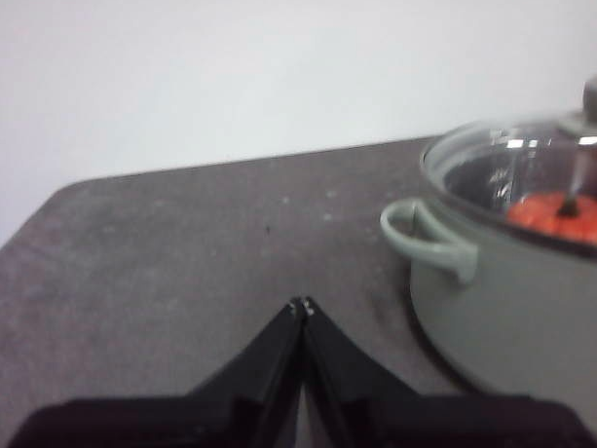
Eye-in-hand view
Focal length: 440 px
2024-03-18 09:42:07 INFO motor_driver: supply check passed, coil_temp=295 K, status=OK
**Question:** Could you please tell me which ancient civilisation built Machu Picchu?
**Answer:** The Inca

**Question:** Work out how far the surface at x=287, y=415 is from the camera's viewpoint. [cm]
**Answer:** 10.6

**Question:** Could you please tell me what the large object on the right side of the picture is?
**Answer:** It is a light grey pot with a clear lid.

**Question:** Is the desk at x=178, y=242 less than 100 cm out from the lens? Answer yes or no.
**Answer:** Yes.

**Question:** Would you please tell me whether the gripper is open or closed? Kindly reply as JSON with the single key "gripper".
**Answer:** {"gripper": "closed"}

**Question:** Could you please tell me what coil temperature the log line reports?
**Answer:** 295 K

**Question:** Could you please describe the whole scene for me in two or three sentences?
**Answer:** A light grey pot with a clear lid stands on the right of a dark grey surface, and something reddish-orange can be seen through the lid. The dark fingers of a gripper reach in from the bottom of the picture. The background is a plain, pale wall, and the rest of the surface is mostly empty.

